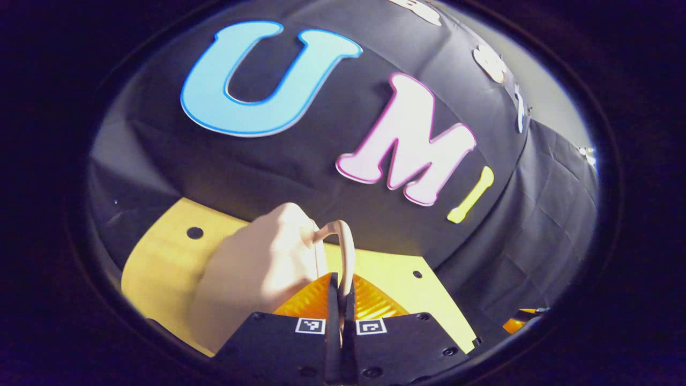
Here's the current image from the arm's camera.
Depth to the spot at pixel [207, 198], please. -> 39.7 centimetres
Checking: how far is the spot at pixel [471, 154] from my camera right now? -> 42.6 centimetres
the depth at the spot at pixel [385, 196]? -> 46.0 centimetres
Give an estimate of the distance between the spot at pixel [219, 193] and the spot at pixel [471, 154]. -> 77.3 centimetres
What's the z-distance of the spot at pixel [356, 80] from the camera? -> 26.4 centimetres
How far is it from the spot at pixel [385, 196] over to the spot at pixel [356, 80]? -> 33.6 centimetres
Looking at this photo, what's the depth of the spot at pixel [414, 223]? -> 56.0 centimetres
Give me the range from the camera to the spot at pixel [219, 193]. -> 38.6 centimetres
